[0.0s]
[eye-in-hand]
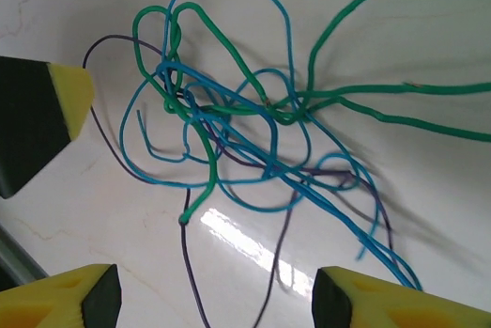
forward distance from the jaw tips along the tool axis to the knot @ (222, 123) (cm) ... 11
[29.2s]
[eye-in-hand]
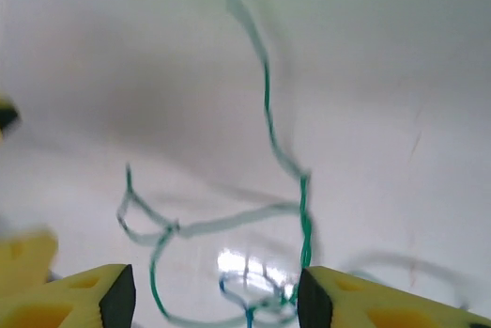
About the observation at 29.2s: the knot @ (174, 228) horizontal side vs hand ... left
